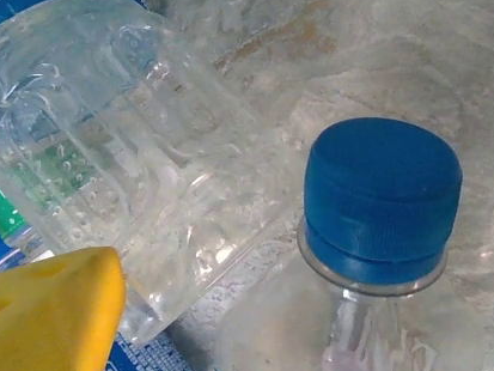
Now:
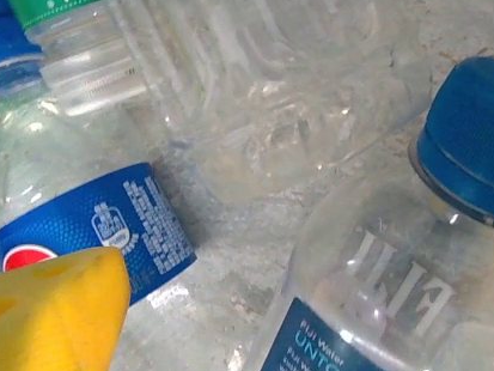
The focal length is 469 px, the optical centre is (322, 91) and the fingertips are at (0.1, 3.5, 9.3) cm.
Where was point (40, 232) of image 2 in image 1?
out of view
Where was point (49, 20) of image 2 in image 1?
[18, 231]
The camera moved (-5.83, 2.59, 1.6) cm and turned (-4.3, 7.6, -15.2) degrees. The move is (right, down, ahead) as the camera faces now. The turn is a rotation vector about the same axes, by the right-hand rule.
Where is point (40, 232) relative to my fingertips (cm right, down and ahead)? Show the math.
In image 1: out of view, so can't triangulate
Depth by eye ~ 14.3 cm
Right of the camera = (x - centre x) * depth / focal length = (40 - 322) * 14.3 / 469 = -8.6 cm
Down from the camera = (y - centre y) * depth / focal length = (232 - 91) * 14.3 / 469 = 4.3 cm
From the fingertips = (right, down, depth) - fingertips = (-8.6, 4.3, 14.3) - (0.1, 3.5, 9.3) = (-8.7, 0.8, 5.0) cm
Between the fingers? no
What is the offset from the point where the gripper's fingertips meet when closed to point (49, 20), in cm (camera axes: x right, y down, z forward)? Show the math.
In image 1: (18, 231)
Lens distortion: small
With the camera's turn undone = (18, 231) rotated by (4.3, -7.6, 15.2) degrees = (-99, 106)
Disparity in x = -99 - 49 = -148 px
Pixels from centre = -99 - 322 = -421 px
Depth = (focal length * move right - pixels from centre * move ahead) / disparity = (469 * (-5.83) - (-421) * 1.6) / (-148) = (-2734.27 - (-673.6)) / (-148) = -2060.67 / (-148) = 13.9 cm
Right of the camera = (x - centre x) * depth / focal length = (49 - 322) * 13.9 / 469 = -8.1 cm
Down from the camera = (y - centre y) * depth / focal length = (20 - 91) * 13.9 / 469 = -2.1 cm
From the fingertips = (right, down, depth) - fingertips = (-8.1, -2.1, 13.9) - (0.1, 3.5, 9.3) = (-8.2, -5.6, 4.6) cm
Between the fingers? no
